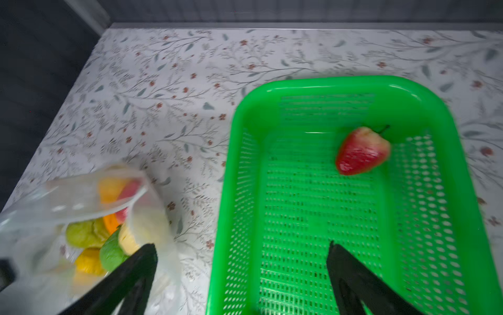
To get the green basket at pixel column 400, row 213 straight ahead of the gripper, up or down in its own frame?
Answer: Move the gripper down.
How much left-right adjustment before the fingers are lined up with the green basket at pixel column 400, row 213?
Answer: About 22.4 cm right, I think.
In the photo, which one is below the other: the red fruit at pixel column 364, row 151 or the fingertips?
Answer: The fingertips appear below the red fruit at pixel column 364, row 151 in the photo.
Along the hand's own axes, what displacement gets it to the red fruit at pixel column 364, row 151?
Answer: It's 18.0 cm right, 2.6 cm down and 16.6 cm forward in the gripper's frame.
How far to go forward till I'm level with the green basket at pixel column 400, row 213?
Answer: The green basket at pixel column 400, row 213: 12.1 cm.
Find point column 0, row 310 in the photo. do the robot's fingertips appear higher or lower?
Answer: The robot's fingertips are higher in the photo.
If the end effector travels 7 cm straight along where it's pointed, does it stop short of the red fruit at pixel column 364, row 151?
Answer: Yes.
